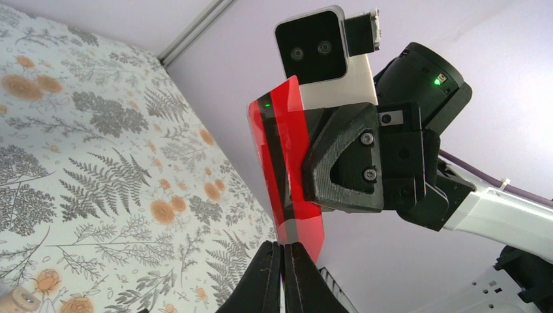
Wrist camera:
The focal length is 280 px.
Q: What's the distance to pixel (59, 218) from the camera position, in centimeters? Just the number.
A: 29.9
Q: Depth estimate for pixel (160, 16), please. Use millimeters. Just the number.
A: 640
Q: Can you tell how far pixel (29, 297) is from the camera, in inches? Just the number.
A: 9.5
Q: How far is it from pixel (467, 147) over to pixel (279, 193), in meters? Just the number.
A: 0.692
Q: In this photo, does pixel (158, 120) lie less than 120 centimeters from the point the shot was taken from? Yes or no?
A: Yes
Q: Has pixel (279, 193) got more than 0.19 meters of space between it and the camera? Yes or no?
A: No
